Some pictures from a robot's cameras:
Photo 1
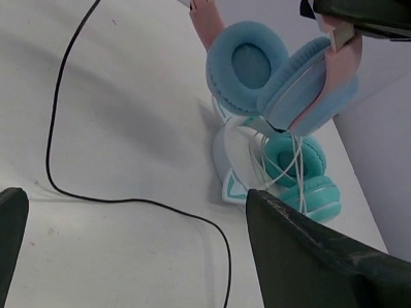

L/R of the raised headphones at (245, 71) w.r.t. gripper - Right
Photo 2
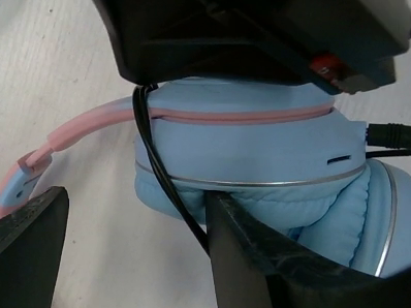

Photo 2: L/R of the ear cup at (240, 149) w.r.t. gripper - Right
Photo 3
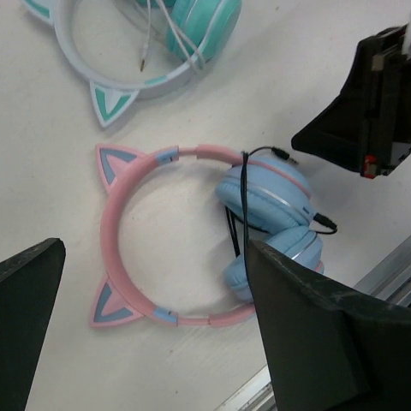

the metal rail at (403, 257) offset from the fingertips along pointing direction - 4 inches
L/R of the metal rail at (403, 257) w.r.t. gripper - Right
